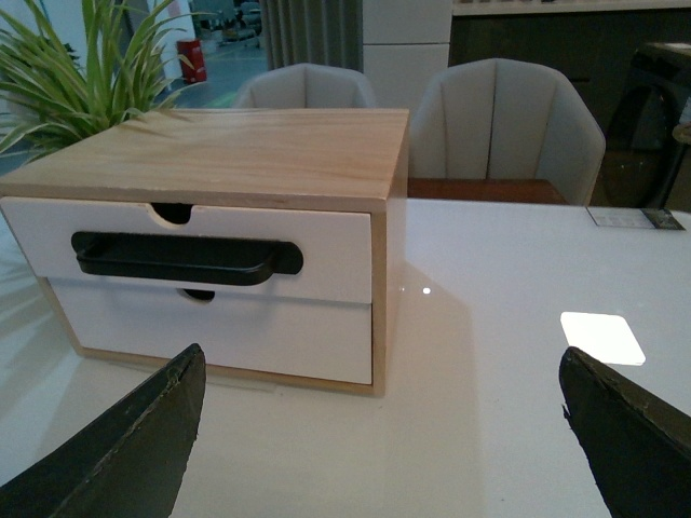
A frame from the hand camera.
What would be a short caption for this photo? Small wooden drawer unit on a white table
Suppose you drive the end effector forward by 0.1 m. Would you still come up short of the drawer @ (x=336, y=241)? yes
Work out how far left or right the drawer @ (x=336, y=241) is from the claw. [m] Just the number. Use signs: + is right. -0.016
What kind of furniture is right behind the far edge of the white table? Upholstered chairs
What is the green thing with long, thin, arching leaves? A plant
